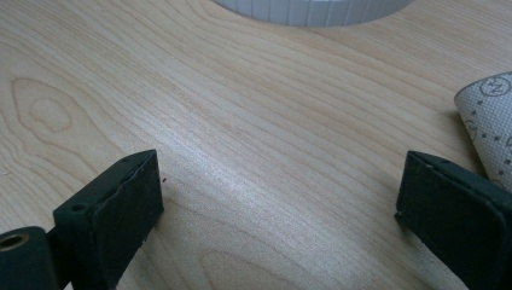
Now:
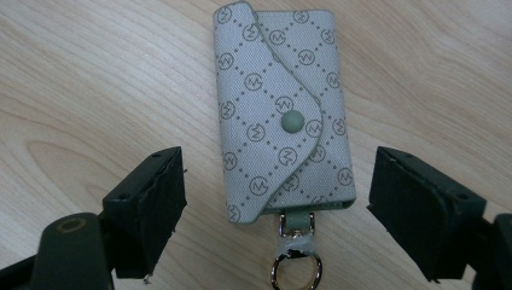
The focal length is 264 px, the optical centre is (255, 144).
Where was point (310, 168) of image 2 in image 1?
out of view
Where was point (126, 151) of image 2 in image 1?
[352, 277]
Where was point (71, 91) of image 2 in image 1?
[264, 177]
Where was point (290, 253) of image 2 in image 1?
out of view
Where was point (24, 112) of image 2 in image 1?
[199, 204]
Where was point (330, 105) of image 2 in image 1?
out of view
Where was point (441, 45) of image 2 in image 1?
out of view
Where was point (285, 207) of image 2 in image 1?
out of view
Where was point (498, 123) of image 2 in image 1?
out of view
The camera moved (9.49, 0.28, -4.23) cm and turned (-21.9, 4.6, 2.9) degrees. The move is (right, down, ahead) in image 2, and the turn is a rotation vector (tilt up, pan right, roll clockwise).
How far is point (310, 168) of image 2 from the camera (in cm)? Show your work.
Same point in image 1: out of view, so can't triangulate
Depth by eye ≈ 12.4 cm
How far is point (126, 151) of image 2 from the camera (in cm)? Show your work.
Same point in image 1: (352, 277)
Lens distortion: small
Without the rotation = (352, 277) rotated by (21.9, -4.6, -2.9) degrees = (323, 161)
Parallax in x = 323 - 126 = 197 px
Pixels from centre = 323 - 255 = 68 px
Depth = (focal length · move right - pixels from centre · move ahead) / parallax = (264 · 9.49 - 68 · (-4.23)) / 197 = (2505.36 - (-287.64)) / 197 = 2793 / 197 = 14.2 cm
